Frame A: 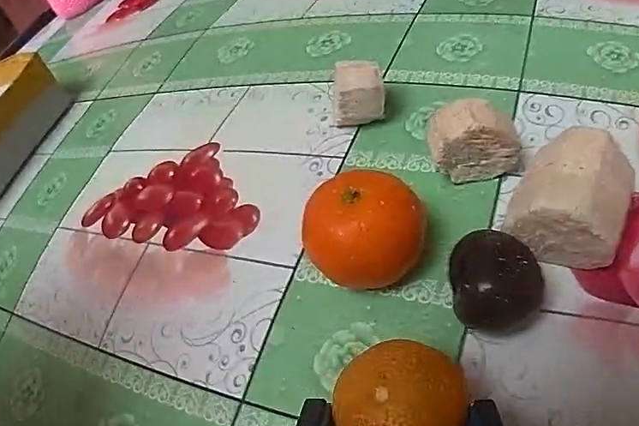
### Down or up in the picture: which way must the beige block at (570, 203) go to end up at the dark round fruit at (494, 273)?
down

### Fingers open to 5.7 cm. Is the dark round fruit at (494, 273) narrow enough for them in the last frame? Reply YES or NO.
YES.

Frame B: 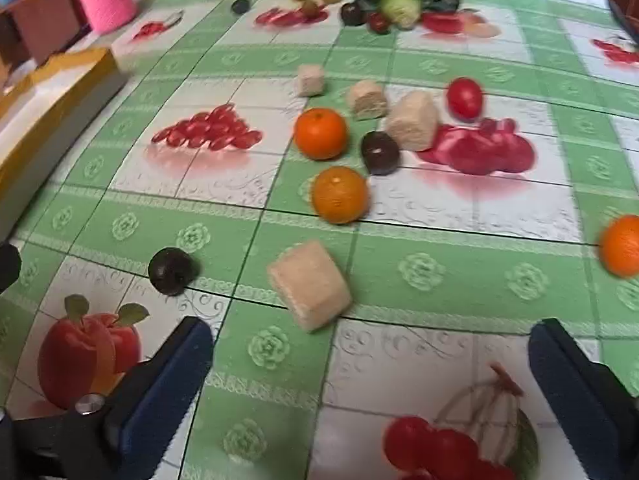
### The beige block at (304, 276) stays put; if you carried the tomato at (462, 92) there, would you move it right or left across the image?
left

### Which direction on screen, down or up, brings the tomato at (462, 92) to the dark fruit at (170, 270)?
down

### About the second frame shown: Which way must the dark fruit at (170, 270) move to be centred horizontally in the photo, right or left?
right

